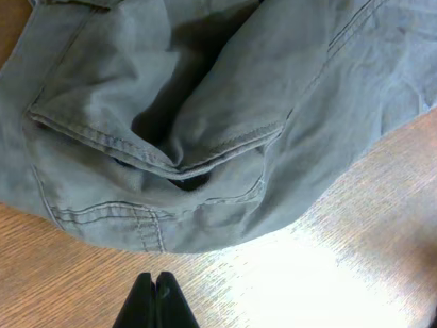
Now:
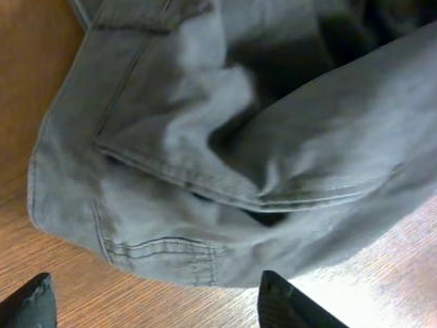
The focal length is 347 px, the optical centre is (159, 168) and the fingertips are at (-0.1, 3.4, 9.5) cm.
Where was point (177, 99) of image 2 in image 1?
[108, 74]
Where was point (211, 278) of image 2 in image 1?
[158, 243]
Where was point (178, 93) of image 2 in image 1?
[109, 68]
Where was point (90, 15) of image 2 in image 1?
out of view
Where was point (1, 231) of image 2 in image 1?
out of view
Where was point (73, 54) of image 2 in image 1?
[20, 30]
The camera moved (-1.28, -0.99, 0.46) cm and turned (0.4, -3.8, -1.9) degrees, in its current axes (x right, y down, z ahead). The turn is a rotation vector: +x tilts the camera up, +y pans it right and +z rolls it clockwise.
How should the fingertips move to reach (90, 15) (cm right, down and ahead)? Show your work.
In image 1: out of view, so can't triangulate
Estimated depth ≈ 19.3 cm
Right of the camera = (x − centre x) × depth ÷ focal length = (90 − 159) × 19.3 ÷ 347 = -3.8 cm
Down from the camera = (y − centre y) × depth ÷ focal length = (15 − 168) × 19.3 ÷ 347 = -8.5 cm
Offset = (right, down, depth) − fingertips = (-3.8, -8.5, 19.3) − (-0.1, 3.4, 9.5) = (-3.7, -11.9, 9.8) cm
Would the fingertips close on that exact spot? no
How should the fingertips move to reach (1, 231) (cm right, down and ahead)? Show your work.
In image 1: out of view, so can't triangulate
Estimated depth ≈ 18.7 cm
Right of the camera = (x − centre x) × depth ÷ focal length = (1 − 159) × 18.7 ÷ 347 = -8.5 cm
Down from the camera = (y − centre y) × depth ÷ focal length = (231 − 168) × 18.7 ÷ 347 = 3.4 cm
Offset = (right, down, depth) − fingertips = (-8.5, 3.4, 18.7) − (-0.1, 3.4, 9.5) = (-8.4, 0.0, 9.2) cm
Would the fingertips close on that exact spot? no
